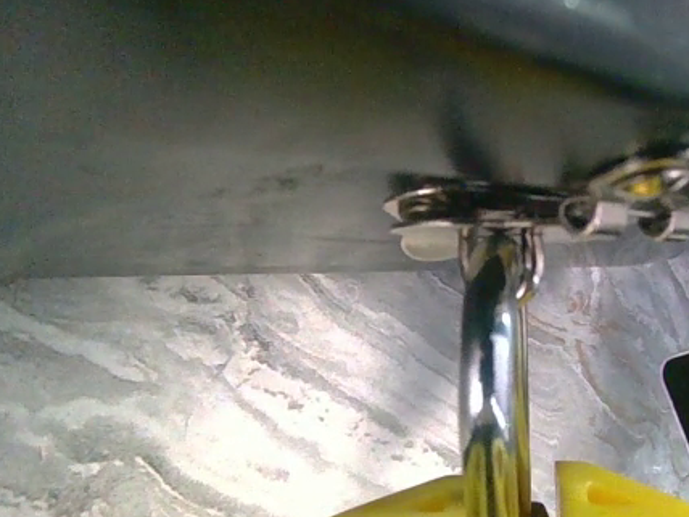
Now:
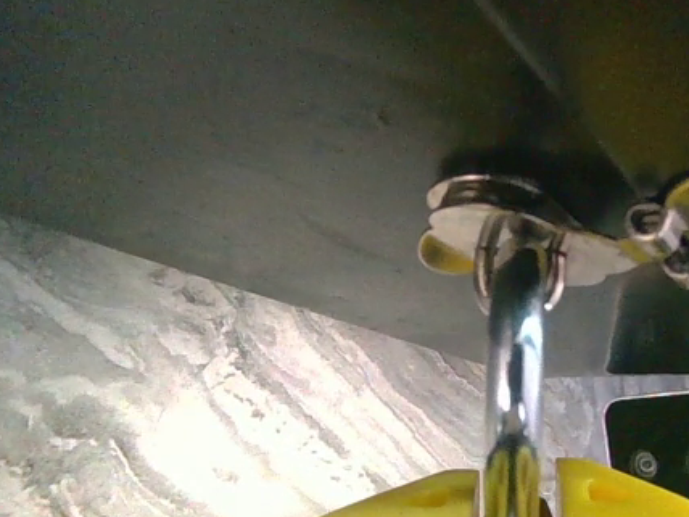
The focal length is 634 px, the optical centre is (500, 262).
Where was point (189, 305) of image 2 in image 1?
[191, 305]
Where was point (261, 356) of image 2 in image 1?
[285, 345]
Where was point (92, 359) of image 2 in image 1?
[97, 378]
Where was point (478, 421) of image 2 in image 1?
[548, 374]
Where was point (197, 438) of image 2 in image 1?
[233, 441]
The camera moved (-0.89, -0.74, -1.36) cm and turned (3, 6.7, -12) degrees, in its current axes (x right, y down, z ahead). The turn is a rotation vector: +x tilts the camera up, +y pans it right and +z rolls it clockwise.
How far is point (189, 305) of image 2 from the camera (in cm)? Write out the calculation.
Same point in image 1: (191, 305)
Lens distortion: small
Without the rotation = (191, 305) rotated by (-3, -6.7, 12) degrees = (87, 264)
Parallax in x = 87 - 189 = -102 px
Pixels from centre = 87 - 500 = -413 px
Depth = (focal length · move right - pixels from centre · move ahead) / parallax = (634 · (-0.89) - (-413) · (-1.36)) / (-102) = (-564.26 - 561.68) / (-102) = -1125.94 / (-102) = 11.0 cm
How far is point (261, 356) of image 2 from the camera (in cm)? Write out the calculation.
Same point in image 1: (285, 345)
Lens distortion: small
Without the rotation = (285, 345) rotated by (-3, -6.7, 12) degrees = (180, 326)
Parallax in x = 180 - 261 = -81 px
Pixels from centre = 180 - 500 = -320 px
Depth = (focal length · move right - pixels from centre · move ahead) / parallax = (634 · (-0.89) - (-320) · (-1.36)) / (-81) = (-564.26 - 435.2) / (-81) = -999.46 / (-81) = 12.3 cm
